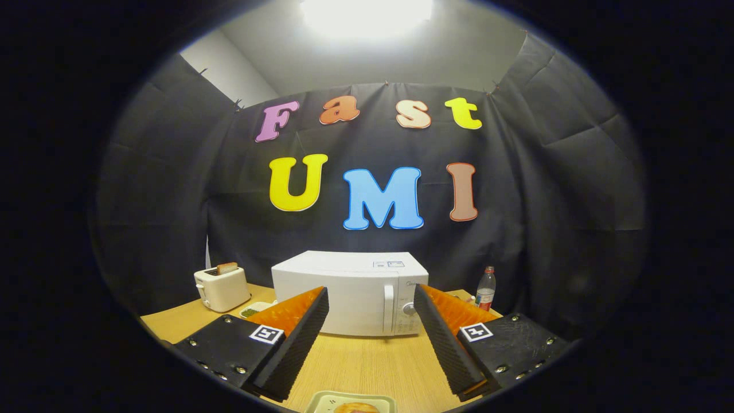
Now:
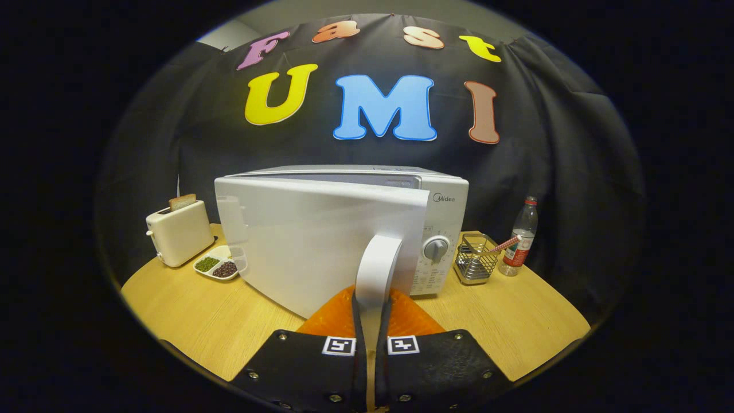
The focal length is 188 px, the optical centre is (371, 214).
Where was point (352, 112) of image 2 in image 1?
[357, 206]
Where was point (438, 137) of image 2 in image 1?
[425, 223]
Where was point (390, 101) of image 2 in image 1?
[386, 195]
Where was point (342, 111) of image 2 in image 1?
[349, 205]
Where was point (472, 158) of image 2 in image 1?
[455, 234]
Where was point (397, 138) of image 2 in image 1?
[393, 228]
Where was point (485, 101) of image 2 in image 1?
[465, 181]
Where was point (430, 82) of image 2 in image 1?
[418, 173]
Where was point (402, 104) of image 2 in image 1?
[396, 197]
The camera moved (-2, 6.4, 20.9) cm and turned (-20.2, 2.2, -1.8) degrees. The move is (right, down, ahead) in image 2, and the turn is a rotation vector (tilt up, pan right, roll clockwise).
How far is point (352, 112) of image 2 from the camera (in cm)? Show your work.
Same point in image 1: (357, 206)
Lens distortion: too large to triangulate
Depth: about 53.6 cm
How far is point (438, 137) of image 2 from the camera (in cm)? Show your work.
Same point in image 1: (425, 223)
Lens distortion: too large to triangulate
Depth: about 54.3 cm
